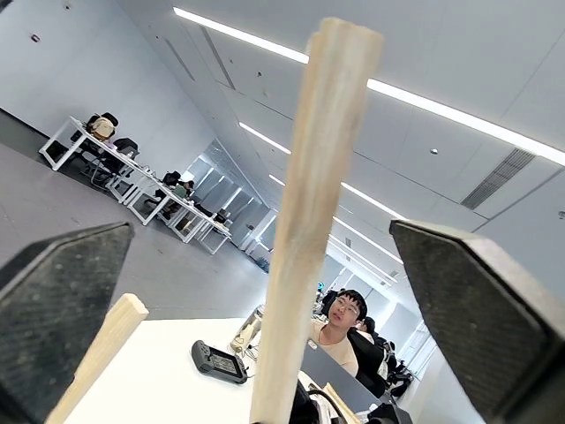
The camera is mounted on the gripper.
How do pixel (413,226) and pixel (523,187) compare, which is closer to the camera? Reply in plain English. Depth-wise, of pixel (413,226) and pixel (523,187), the nearer is pixel (413,226).
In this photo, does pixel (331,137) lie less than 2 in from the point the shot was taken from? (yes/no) No
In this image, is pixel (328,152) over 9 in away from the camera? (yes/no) No
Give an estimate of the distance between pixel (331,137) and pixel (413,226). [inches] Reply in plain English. The direct distance between pixel (331,137) and pixel (413,226) works out to 1.6 in.
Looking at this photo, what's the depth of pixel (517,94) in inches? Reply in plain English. The z-distance from the camera to pixel (517,94) is 64.5 in.
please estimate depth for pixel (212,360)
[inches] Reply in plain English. Relative to the camera, pixel (212,360) sits at a depth of 27.4 in.
